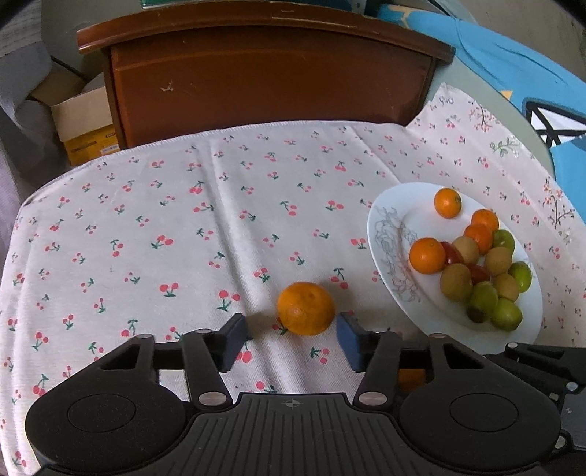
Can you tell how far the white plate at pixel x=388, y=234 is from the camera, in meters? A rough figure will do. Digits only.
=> 0.22
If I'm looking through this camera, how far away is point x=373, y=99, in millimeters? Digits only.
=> 344
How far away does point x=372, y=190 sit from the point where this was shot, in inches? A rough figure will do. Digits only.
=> 11
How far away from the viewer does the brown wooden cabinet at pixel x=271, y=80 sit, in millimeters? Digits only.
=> 281
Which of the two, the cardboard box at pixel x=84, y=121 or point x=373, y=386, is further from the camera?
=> cardboard box at pixel x=84, y=121
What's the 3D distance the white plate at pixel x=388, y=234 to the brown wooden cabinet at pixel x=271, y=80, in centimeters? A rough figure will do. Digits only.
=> 23
